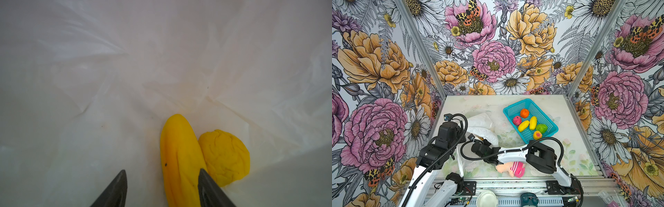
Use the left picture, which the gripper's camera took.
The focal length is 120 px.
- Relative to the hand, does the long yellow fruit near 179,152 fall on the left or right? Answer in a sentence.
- Measured against the claw, the long yellow fruit near 179,152 lies right.
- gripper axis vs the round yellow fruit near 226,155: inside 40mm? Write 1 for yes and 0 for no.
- 0
